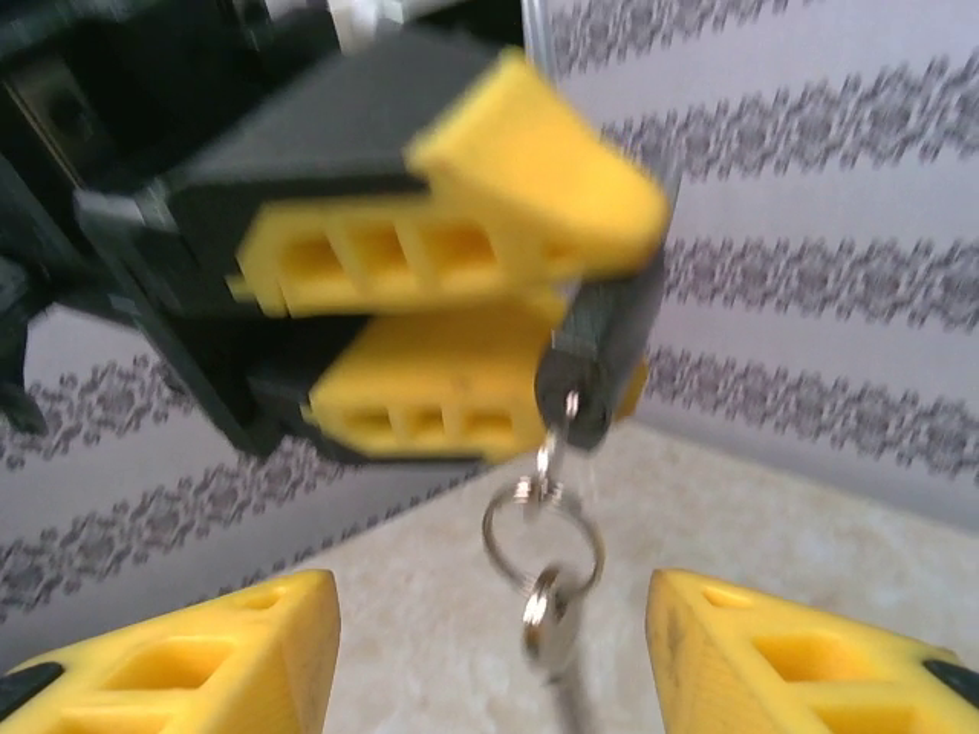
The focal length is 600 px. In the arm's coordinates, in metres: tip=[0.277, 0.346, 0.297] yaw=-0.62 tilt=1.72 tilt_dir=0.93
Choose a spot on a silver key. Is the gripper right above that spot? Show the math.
Silver key: pixel (552, 612)
Going straight down, the gripper lands at: (493, 600)
Error right in the image ≈ 0.009 m
Error up in the image ≈ -0.004 m
Image right, in the arm's axes = (cos(yaw), sin(yaw)) = (cos(-0.62), sin(-0.62)) = (0.814, -0.581)
Image up, in the arm's axes = (-sin(yaw), cos(yaw)) = (0.581, 0.814)
Move = error right × image right + error up × image up = 0.009 × (0.814, -0.581) + (-0.004) × (0.581, 0.814) = (0.005, -0.008) m
New position = tip + move = (0.277, 0.346) + (0.005, -0.008) = (0.282, 0.338) m
Distance to move = √(0.005² + (-0.008)²) = 0.009 m
Lined up (within 0.02 m)? 0.009 < 0.02, so yes
